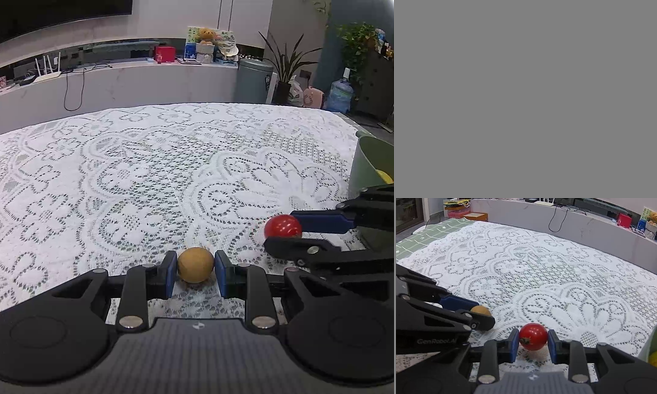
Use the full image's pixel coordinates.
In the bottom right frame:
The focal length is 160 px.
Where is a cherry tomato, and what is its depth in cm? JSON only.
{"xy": [533, 336], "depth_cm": 13.5}
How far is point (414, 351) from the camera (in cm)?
7.7
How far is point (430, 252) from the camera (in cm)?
33.3
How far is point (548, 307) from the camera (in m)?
0.234
